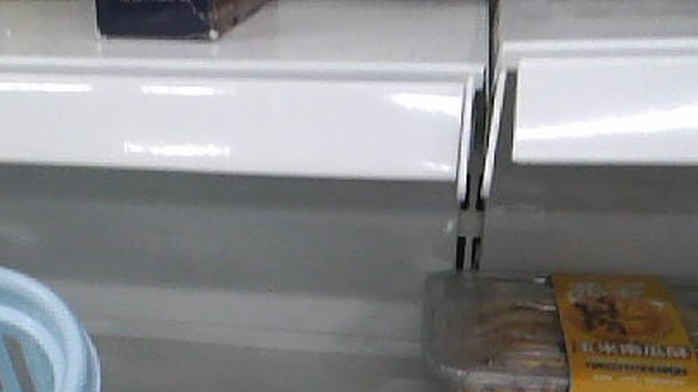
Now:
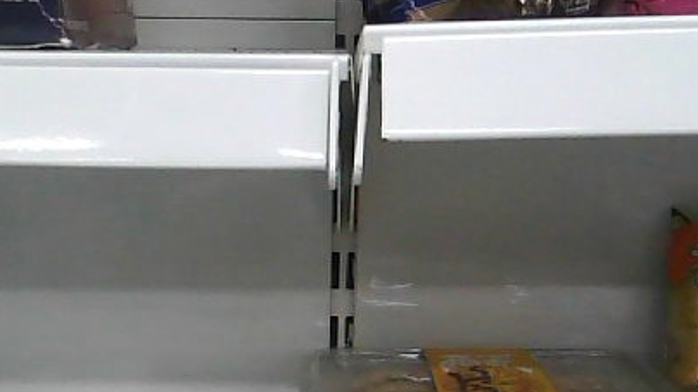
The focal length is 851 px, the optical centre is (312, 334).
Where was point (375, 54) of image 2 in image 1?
[511, 72]
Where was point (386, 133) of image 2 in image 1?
[516, 157]
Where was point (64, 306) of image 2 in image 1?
[203, 219]
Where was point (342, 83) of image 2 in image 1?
[477, 93]
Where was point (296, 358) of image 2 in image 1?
[420, 276]
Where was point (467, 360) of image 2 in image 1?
[595, 289]
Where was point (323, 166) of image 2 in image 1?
[453, 180]
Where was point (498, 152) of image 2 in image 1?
hidden
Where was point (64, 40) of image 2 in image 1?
[212, 32]
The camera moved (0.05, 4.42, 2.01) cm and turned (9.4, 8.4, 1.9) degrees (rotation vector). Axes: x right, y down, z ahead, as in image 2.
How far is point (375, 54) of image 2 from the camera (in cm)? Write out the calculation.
Match in image 1: (511, 72)
Lens distortion: small
Without the rotation = (511, 72) rotated by (-9.4, -8.4, -1.9) degrees = (372, 219)
Disparity in y = 219 - 54 = 165 px
Pixels from centre = 219 - 334 = -115 px
Depth = (focal length * move down - pixels from centre * move ahead) / disparity = (851 * 4.42 - (-115) * 2.01) / 165 = (3761.42 - (-231.15)) / 165 = 3992.57 / 165 = 24.2 cm
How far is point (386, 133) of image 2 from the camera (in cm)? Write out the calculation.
Match in image 1: (516, 157)
Lens distortion: small
Without the rotation = (516, 157) rotated by (-9.4, -8.4, -1.9) degrees = (381, 297)
Disparity in y = 297 - 133 = 164 px
Pixels from centre = 297 - 334 = -37 px
Depth = (focal length * move down - pixels from centre * move ahead) / disparity = (851 * 4.42 - (-37) * 2.01) / 164 = (3761.42 - (-74.37)) / 164 = 3835.79 / 164 = 23.4 cm
